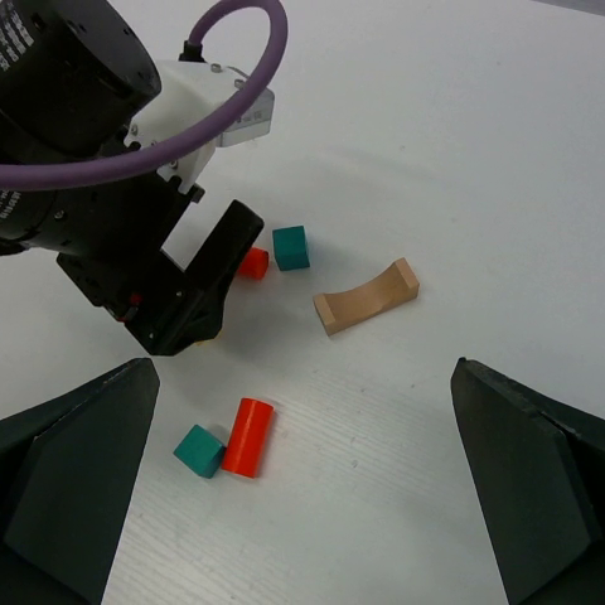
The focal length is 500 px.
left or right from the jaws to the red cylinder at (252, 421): Left
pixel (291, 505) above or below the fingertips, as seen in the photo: Below
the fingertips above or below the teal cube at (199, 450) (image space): Above
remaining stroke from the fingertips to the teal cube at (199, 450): 58 millimetres
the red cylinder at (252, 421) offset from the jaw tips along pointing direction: 76 millimetres
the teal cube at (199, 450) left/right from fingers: Left by 67 millimetres
